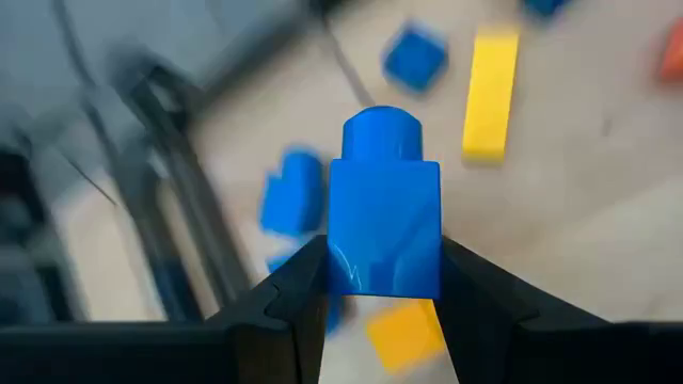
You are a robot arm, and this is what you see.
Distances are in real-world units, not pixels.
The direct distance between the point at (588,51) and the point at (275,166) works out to 0.22 meters.
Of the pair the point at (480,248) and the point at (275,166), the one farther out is the point at (275,166).
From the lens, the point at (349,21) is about 0.25 meters away.
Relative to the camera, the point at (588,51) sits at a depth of 0.20 meters.
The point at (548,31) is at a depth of 0.21 meters.
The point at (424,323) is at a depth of 0.19 meters.
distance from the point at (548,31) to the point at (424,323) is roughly 0.19 meters
